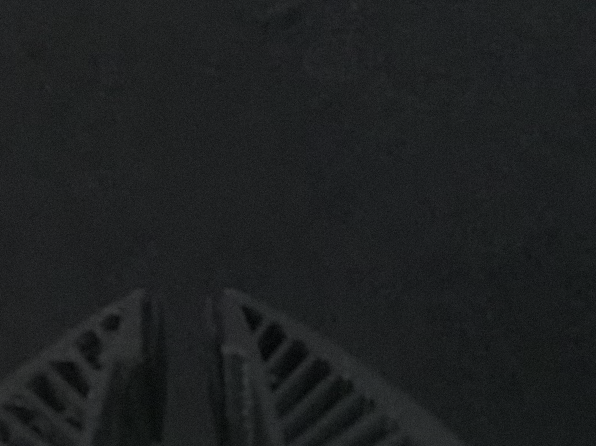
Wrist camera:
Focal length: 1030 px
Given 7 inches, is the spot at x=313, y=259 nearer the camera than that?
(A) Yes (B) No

(B)

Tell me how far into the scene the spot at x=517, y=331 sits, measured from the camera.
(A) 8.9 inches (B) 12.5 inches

(A)

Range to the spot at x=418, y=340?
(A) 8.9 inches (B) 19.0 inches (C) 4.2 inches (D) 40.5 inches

(A)

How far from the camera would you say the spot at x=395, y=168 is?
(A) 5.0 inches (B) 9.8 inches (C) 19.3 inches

(B)

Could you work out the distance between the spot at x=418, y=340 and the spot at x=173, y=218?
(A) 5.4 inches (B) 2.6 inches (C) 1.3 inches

(B)

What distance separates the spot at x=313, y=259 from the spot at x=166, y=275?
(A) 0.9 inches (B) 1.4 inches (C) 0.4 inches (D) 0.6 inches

(B)

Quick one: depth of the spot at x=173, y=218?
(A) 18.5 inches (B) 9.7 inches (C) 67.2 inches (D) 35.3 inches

(B)

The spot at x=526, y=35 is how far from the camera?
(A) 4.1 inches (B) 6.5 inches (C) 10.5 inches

(C)

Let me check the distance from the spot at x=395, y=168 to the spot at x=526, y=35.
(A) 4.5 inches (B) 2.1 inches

(B)

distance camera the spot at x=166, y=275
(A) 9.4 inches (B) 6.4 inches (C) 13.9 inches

(A)

